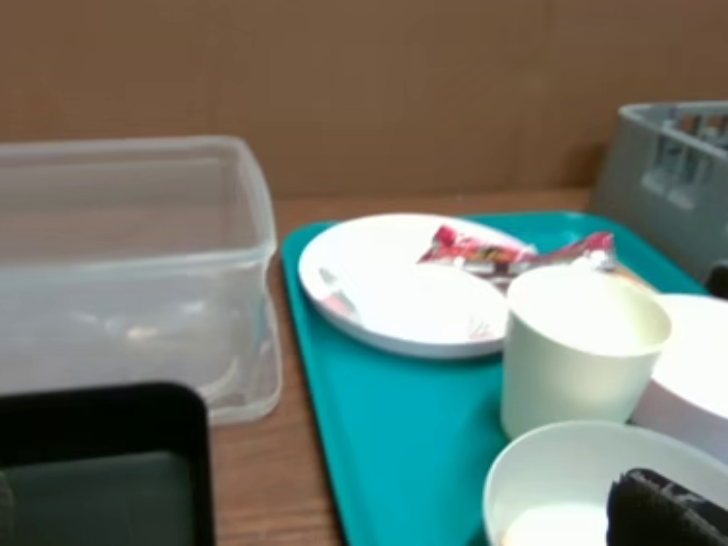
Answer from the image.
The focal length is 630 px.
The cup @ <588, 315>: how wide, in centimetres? 6.8 cm, roughly.
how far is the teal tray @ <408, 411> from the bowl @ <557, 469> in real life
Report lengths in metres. Approximately 0.092 m.
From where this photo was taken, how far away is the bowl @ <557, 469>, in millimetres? I'd say 289 mm.
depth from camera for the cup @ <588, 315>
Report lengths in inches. It's about 13.0 in away.
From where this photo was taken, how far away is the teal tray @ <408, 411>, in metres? About 0.359 m from the camera.
